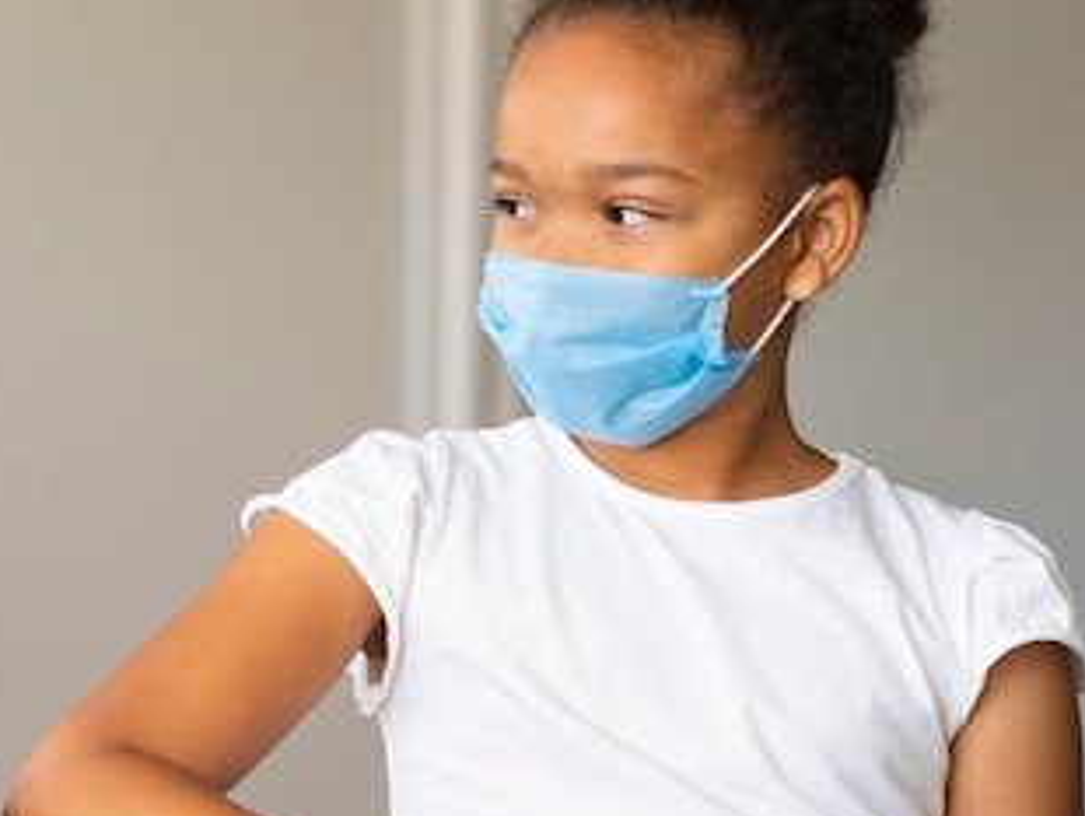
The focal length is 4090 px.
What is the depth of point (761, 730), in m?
1.73
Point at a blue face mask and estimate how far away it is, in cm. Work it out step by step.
Location: (617, 341)
Edges: (495, 341), (775, 334)
Size in the image = √((775 − 495)² + (341 − 334)²) = 280 px
True size ≈ 12.1 cm
Depth = focal length × true size ÷ size in the image = 4090 × 12.1 ÷ 280 = 176.7 cm
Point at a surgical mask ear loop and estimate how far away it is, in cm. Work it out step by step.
Location: (764, 246)
Edges: (754, 351), (817, 183)
Size in the image = √((817 − 754)² + (351 − 183)²) = 179 px
True size ≈ 7.8 cm
Depth = focal length × true size ÷ size in the image = 4090 × 7.8 ÷ 179 = 178.2 cm
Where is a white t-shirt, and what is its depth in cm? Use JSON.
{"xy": [687, 765], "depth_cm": 171.8}
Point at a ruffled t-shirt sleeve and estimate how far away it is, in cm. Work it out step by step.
Location: (365, 534)
Edges: (355, 443), (379, 709)
Size in the image = √((379 − 355)² + (709 − 443)²) = 267 px
True size ≈ 11.4 cm
Depth = focal length × true size ÷ size in the image = 4090 × 11.4 ÷ 267 = 174.6 cm
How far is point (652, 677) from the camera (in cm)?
173.8
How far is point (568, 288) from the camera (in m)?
1.77
